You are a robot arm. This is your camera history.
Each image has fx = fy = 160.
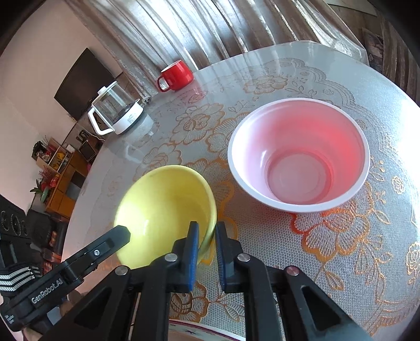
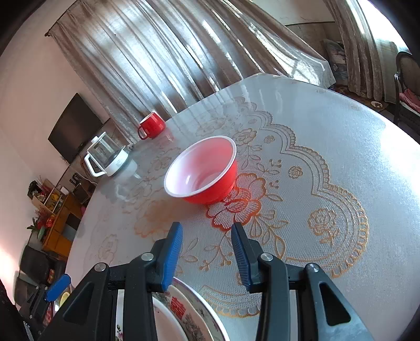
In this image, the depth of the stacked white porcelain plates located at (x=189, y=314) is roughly 102 mm.
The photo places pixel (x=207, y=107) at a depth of 546 mm.
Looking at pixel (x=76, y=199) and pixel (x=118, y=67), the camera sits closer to pixel (x=118, y=67).
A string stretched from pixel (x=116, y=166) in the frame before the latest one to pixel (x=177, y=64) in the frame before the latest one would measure 355 mm.
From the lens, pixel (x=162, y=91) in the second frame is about 1467 mm away.
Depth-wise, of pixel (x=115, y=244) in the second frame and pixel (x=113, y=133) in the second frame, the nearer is pixel (x=115, y=244) in the second frame.
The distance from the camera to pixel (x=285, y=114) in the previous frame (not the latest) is 128 mm.
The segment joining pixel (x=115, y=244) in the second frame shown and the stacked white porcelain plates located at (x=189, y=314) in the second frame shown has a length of 258 mm.
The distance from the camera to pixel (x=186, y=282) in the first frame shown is 63 mm.
